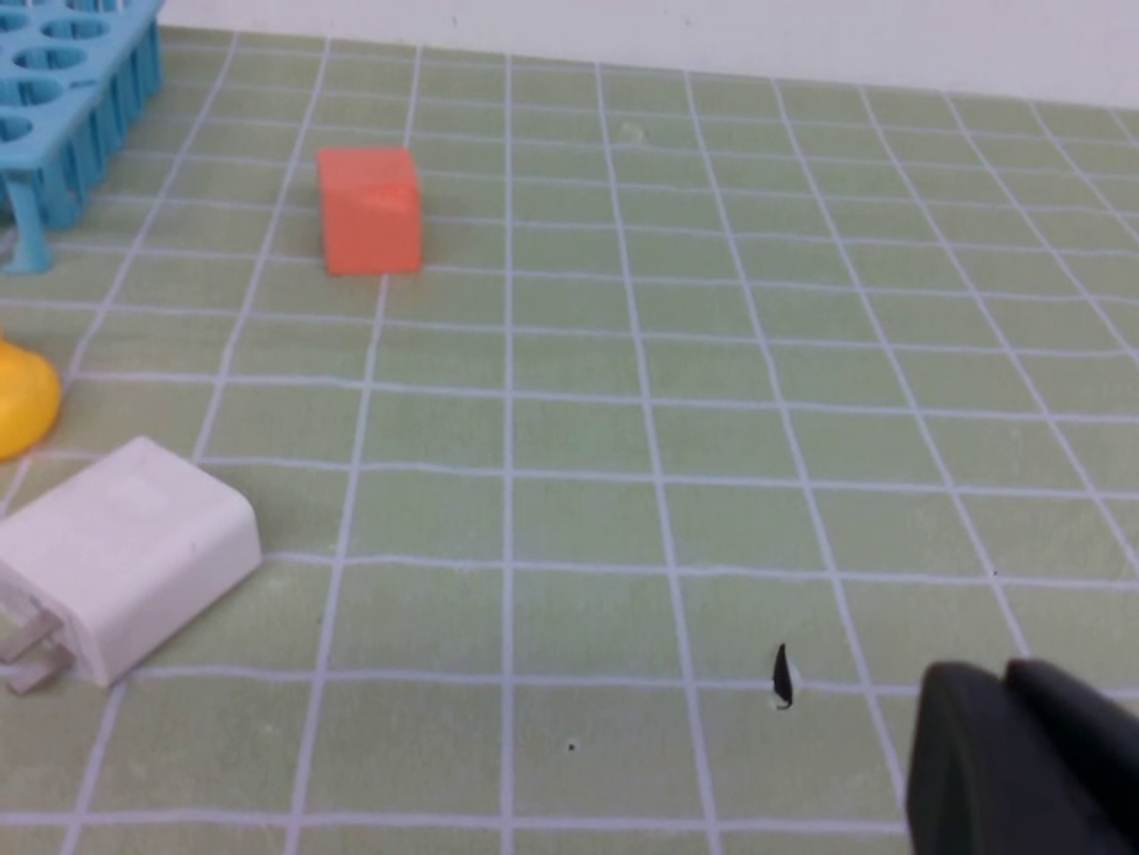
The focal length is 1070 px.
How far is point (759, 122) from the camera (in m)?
0.576
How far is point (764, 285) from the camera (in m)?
0.453
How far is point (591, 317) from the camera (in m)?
0.423
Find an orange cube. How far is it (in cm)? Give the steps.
Pixel: (369, 187)
Edge pixels: (366, 148), (373, 273)
Apparent span = sqrt((373 - 366)**2 + (273 - 148)**2) = 125 px
Actual span ~ 4.9 cm
Distance = focal length * actual span / apparent span = 1070 * 4.9 / 125 = 41.9 cm
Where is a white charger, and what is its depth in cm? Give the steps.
Pixel: (125, 551)
Edge pixels: (58, 484), (160, 644)
Apparent span = sqrt((160 - 58)**2 + (644 - 484)**2) = 190 px
Actual span ~ 5.1 cm
Distance = focal length * actual span / apparent span = 1070 * 5.1 / 190 = 28.7 cm
